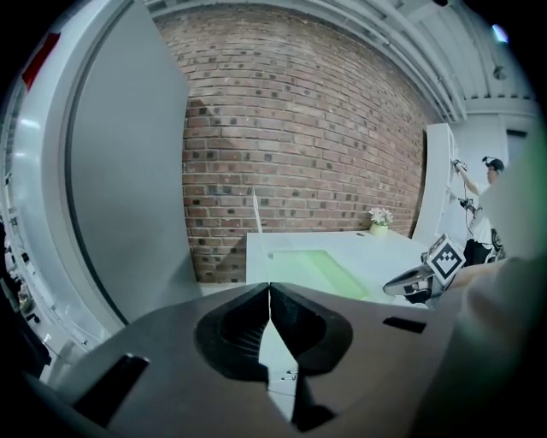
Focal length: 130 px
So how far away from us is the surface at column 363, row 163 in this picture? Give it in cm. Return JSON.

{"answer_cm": 71.4}

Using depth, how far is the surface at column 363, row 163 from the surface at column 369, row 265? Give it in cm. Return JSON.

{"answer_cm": 66.3}

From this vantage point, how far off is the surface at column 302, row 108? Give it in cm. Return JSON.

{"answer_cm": 56.1}

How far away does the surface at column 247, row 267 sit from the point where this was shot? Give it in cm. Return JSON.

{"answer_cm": 41.9}

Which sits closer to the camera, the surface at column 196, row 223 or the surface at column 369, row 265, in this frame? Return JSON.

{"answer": "surface at column 369, row 265"}

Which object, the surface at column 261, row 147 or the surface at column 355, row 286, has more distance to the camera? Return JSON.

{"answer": "surface at column 261, row 147"}

